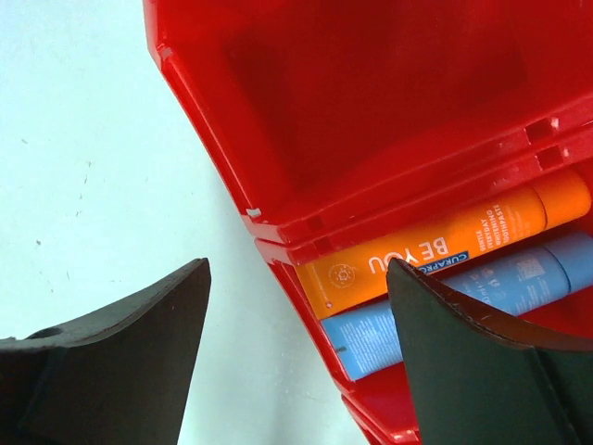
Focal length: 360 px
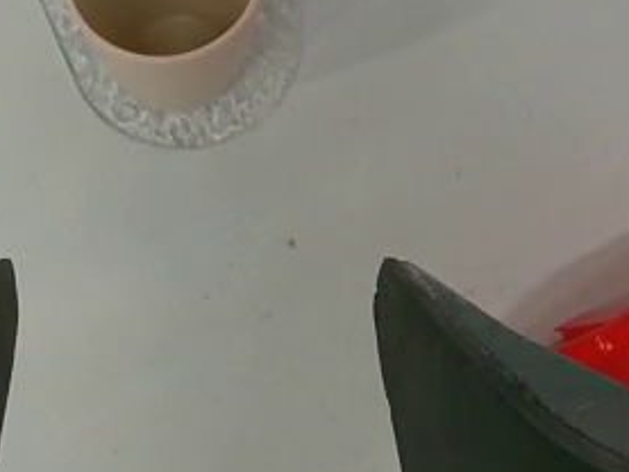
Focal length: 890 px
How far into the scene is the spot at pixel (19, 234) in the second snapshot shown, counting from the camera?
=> 415 mm.
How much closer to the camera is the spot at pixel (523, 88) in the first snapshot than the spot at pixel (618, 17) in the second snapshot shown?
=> 280 mm.
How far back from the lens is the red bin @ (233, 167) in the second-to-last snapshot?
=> 194 mm.
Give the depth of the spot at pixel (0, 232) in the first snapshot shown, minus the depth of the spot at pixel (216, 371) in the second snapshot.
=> -99 mm.
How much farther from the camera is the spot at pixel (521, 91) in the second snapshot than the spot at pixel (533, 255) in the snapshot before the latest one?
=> 257 mm.
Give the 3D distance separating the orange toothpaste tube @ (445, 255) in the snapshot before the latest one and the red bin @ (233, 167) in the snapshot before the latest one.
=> 120 mm.
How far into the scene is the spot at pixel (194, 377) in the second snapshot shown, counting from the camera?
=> 413 mm.
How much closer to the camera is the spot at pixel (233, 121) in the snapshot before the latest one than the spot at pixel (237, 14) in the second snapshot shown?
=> 190 mm.
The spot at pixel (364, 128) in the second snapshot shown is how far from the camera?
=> 438 mm.
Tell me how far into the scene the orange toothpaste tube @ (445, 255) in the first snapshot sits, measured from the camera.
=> 185 mm.
